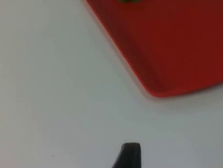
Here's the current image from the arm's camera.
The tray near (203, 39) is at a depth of 54 cm.
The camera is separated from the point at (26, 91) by 52 cm.
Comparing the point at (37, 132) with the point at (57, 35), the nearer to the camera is the point at (37, 132).
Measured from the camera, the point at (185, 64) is 52 cm away.
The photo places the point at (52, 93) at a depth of 51 cm.
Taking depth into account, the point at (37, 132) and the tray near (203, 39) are 29 cm apart.
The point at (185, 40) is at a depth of 55 cm.
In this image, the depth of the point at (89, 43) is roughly 57 cm.
